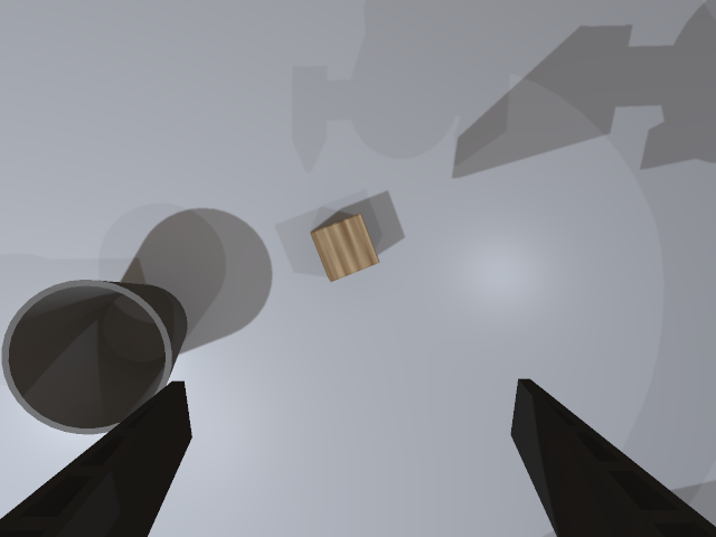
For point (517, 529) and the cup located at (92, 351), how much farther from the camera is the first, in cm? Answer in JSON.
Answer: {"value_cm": 7.2}
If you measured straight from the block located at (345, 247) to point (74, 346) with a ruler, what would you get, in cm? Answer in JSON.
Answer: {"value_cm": 16.6}
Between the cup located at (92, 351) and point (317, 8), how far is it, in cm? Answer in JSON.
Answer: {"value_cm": 25.8}
